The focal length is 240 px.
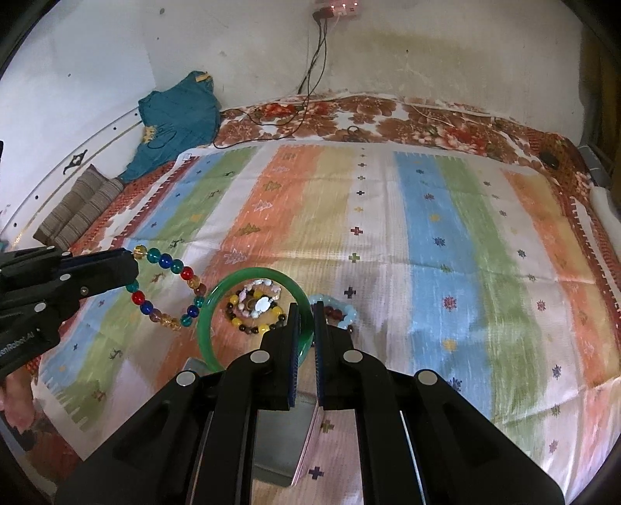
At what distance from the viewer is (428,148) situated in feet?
1.915

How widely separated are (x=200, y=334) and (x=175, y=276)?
0.949 ft

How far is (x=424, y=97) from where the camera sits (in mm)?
691

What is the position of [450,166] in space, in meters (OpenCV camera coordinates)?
(0.362, -0.226, 0.511)

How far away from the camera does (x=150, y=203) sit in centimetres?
55.9

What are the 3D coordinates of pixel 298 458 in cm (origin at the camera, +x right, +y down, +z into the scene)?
(-1.2, 20.9, 17.8)

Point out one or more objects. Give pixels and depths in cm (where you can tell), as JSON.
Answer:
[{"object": "striped cushion", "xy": [77, 209]}, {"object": "blue garment", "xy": [175, 121], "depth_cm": 75.9}, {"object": "striped cloth", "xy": [427, 232], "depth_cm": 36.9}, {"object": "floral bedsheet", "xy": [388, 121], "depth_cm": 67.3}, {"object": "green jade bangle", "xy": [209, 310]}]

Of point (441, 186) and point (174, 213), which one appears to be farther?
point (174, 213)

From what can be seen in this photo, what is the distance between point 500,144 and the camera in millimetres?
542

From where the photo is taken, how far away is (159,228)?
0.466 metres

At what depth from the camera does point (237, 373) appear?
0.224 feet

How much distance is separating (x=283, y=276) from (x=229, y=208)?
385 millimetres

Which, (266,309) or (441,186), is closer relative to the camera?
(266,309)

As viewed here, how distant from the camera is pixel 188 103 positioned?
31.75 inches

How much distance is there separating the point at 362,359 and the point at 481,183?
59.7cm

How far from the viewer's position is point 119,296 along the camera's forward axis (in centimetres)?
34.4

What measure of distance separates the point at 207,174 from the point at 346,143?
40.6cm

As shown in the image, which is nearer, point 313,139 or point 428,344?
point 428,344
